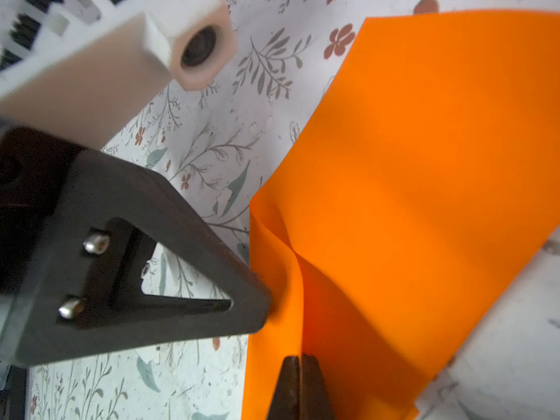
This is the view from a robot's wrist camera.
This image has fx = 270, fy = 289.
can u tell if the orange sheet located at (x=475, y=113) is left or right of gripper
right
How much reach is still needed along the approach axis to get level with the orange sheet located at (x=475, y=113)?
about 25 mm
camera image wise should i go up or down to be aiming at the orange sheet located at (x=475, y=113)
up
